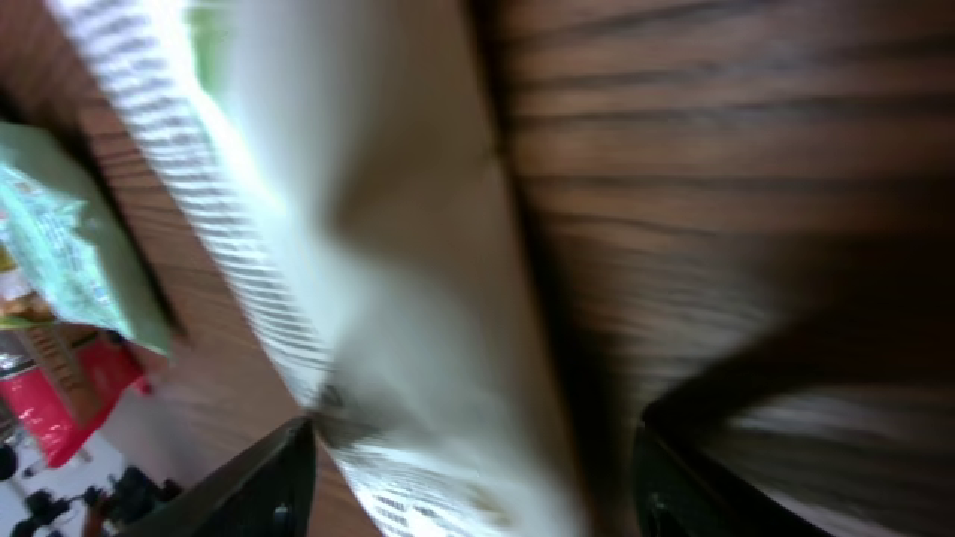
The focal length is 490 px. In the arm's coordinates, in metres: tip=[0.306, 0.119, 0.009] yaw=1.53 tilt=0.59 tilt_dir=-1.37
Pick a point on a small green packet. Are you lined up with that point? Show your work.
Small green packet: pixel (64, 239)
Spot straight below the gripper: (527, 373)
Error right in the image ≈ -0.219 m
Error up in the image ≈ -0.024 m, after correcting for the viewing angle (in raw pixels, the point is above the landing spot)
Image right, in the arm's axes = (cos(yaw), sin(yaw)) = (cos(1.53), sin(1.53)) = (0.041, 0.999)
Image up, in the arm's axes = (-sin(yaw), cos(yaw)) = (-0.999, 0.041)
Move = error right × image right + error up × image up = -0.219 × (0.041, 0.999) + (-0.024) × (-0.999, 0.041) = (0.015, -0.220) m
Target = tip + move = (0.306, 0.119) + (0.015, -0.220) = (0.321, -0.101) m
Distance to move = √(0.015² + (-0.220)²) = 0.221 m
Lined up (within 0.02 m)? 0.221 ≥ 0.02, so no
